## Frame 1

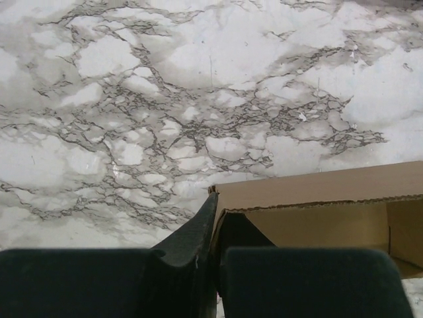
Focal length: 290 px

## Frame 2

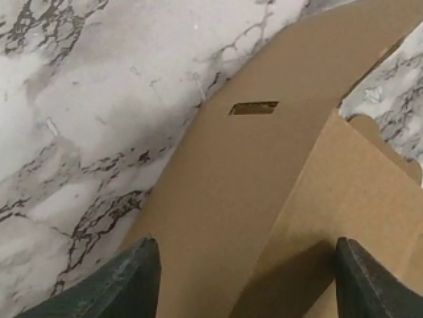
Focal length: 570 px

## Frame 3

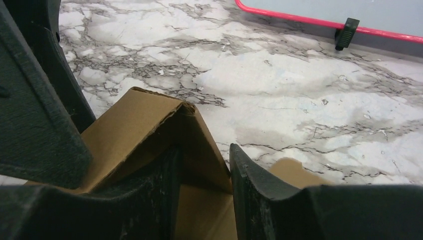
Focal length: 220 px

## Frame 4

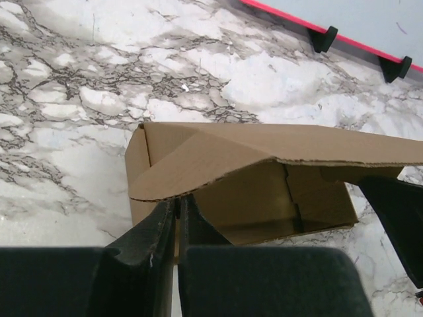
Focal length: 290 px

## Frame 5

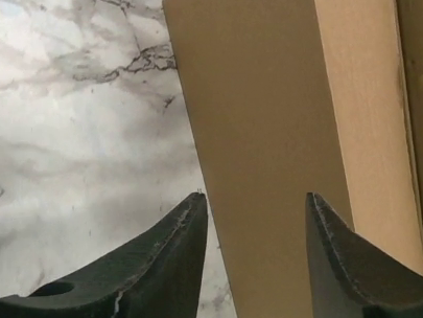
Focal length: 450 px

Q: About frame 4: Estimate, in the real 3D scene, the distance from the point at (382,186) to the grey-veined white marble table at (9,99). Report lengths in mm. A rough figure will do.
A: 289 mm
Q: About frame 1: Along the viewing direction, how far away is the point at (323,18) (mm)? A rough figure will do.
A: 290 mm
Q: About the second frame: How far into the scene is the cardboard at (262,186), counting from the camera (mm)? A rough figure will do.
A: 144 mm
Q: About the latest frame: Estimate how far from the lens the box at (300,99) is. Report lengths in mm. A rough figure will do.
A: 170 mm
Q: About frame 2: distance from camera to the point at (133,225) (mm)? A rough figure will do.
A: 211 mm
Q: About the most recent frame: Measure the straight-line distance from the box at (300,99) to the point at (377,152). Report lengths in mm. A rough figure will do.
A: 41 mm
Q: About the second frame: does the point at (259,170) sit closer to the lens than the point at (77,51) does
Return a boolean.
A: true
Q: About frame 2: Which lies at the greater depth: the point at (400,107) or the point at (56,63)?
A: the point at (400,107)
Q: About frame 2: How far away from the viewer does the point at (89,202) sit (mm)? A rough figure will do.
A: 205 mm
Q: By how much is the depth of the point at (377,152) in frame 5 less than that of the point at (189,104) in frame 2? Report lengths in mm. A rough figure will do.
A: 39 mm
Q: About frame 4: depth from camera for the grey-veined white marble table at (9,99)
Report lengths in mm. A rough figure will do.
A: 208 mm
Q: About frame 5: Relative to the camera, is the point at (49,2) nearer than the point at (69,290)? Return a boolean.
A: false
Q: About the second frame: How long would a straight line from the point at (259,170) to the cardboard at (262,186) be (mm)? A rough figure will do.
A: 6 mm
